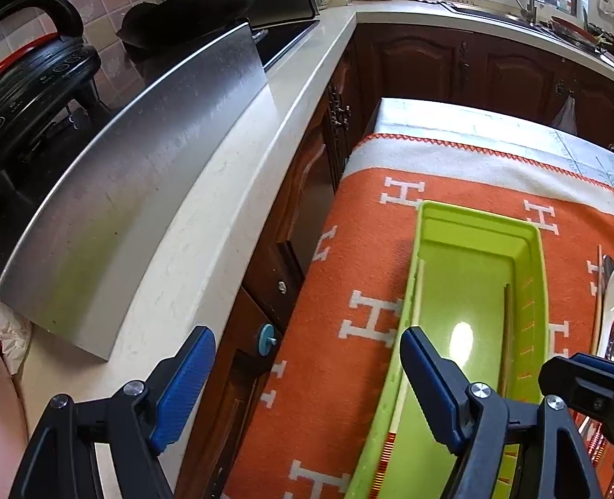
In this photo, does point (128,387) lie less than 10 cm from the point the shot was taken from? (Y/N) Y.
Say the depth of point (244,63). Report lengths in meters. It's about 0.262 m away.
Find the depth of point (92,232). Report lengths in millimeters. About 131 mm.
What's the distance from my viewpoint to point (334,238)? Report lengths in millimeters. 293 mm.
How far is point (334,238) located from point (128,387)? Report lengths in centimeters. 24.6 cm or so.
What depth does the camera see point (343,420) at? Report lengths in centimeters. About 18.6 cm from the camera.
